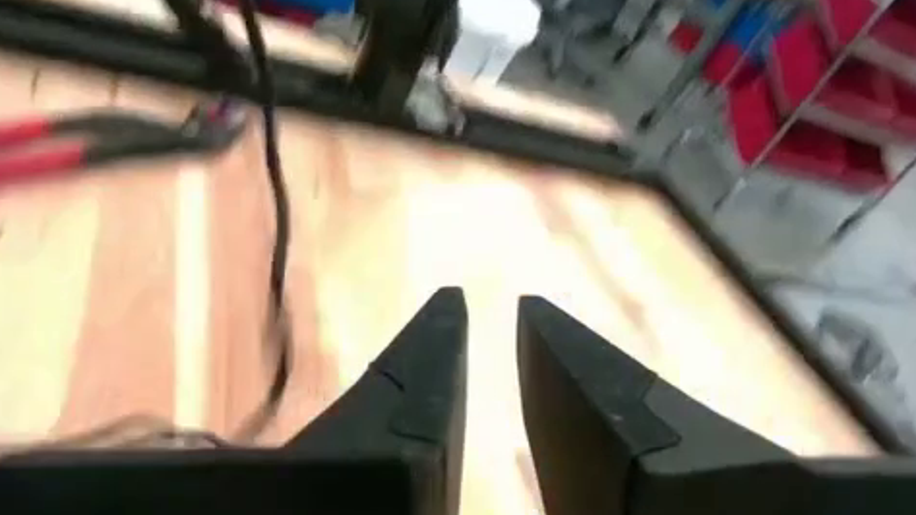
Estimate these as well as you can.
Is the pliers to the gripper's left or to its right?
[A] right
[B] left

B

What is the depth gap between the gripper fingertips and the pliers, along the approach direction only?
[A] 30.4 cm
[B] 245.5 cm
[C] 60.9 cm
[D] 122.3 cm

A

